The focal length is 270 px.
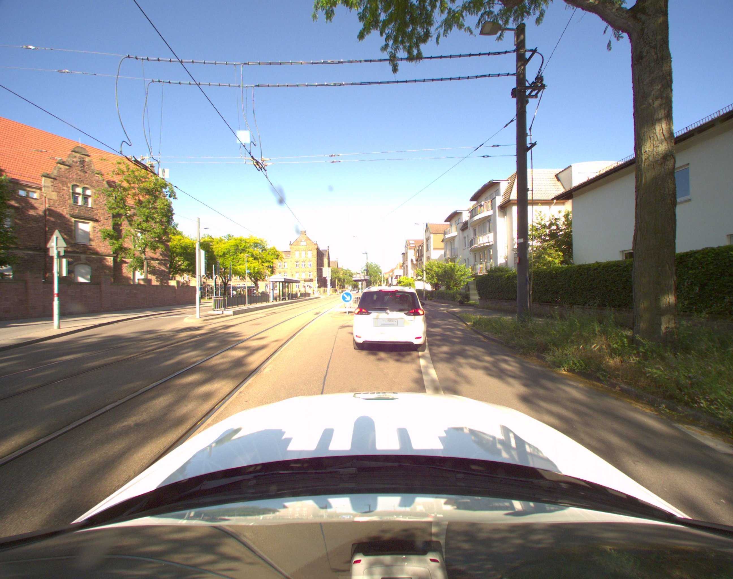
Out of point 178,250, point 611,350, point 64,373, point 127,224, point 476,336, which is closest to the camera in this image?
point 611,350

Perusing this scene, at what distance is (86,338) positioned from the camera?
959cm

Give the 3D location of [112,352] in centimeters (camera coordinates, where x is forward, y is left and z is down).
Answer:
(740, 699, 172)

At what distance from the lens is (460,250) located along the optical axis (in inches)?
1351

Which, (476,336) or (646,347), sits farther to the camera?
(476,336)

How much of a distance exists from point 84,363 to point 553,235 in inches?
920

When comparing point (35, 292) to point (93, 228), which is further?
point (93, 228)

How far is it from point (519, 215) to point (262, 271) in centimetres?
5189

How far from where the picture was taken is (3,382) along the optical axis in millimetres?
5022

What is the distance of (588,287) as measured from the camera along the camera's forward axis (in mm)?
9758

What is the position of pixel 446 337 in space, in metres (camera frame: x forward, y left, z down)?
(8.96, -2.45, 1.59)

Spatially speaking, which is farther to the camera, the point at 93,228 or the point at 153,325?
the point at 93,228

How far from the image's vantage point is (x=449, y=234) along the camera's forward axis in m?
36.5

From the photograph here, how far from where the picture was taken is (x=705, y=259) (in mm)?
6428

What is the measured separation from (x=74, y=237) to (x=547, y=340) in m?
44.2

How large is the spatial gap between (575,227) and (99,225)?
4673 cm

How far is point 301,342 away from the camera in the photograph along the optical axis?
8.14m

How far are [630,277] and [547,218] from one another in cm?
1831

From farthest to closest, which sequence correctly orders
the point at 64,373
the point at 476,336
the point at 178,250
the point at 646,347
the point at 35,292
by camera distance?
1. the point at 178,250
2. the point at 35,292
3. the point at 476,336
4. the point at 64,373
5. the point at 646,347

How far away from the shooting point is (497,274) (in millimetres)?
16392

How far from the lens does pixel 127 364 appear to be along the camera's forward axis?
6.03 metres

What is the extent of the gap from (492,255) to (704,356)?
76.6 ft

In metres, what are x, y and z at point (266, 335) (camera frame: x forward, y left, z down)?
(9.38, 3.59, 1.62)
